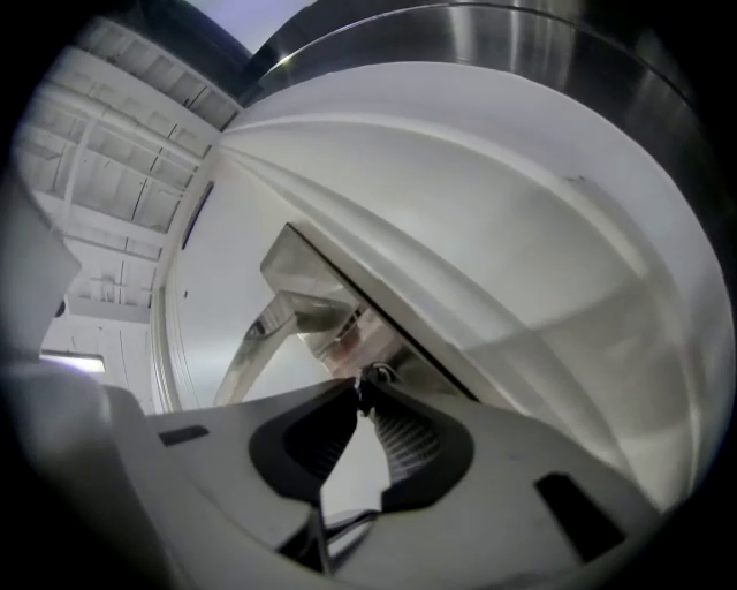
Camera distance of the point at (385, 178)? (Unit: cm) 10.4
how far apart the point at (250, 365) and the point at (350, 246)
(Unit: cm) 11.4
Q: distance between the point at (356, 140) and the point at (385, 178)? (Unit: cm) 5.3
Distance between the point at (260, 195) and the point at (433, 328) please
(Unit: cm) 32.9
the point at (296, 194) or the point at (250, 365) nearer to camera point at (250, 365)
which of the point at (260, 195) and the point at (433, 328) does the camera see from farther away point at (260, 195)
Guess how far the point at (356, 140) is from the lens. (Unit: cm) 11.4
